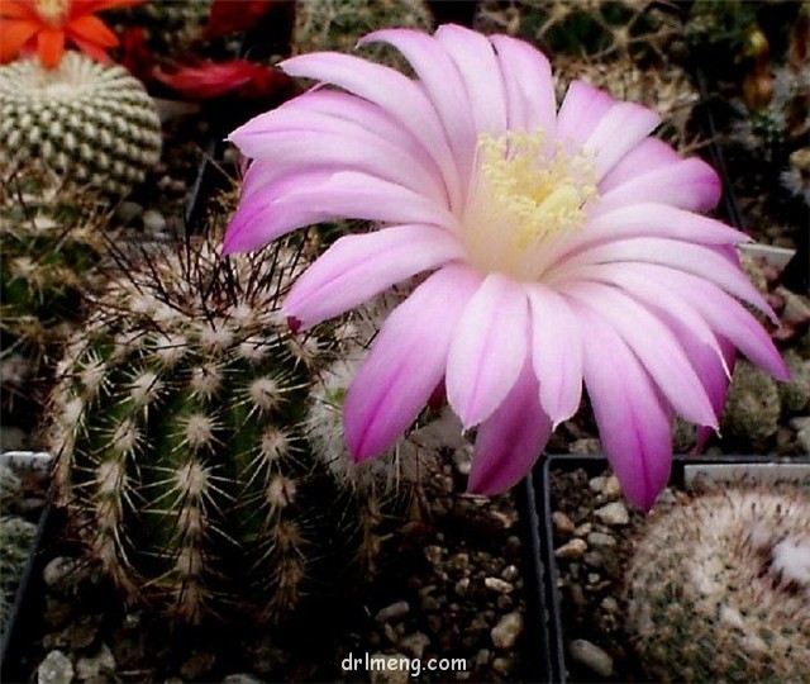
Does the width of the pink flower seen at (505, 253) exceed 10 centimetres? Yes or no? no
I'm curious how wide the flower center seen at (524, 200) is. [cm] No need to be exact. 2 centimetres wide.
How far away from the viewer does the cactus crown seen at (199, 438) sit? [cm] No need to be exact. I'd estimate 27 centimetres.
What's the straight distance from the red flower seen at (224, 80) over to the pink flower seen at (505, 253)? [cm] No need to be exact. roughly 19 centimetres
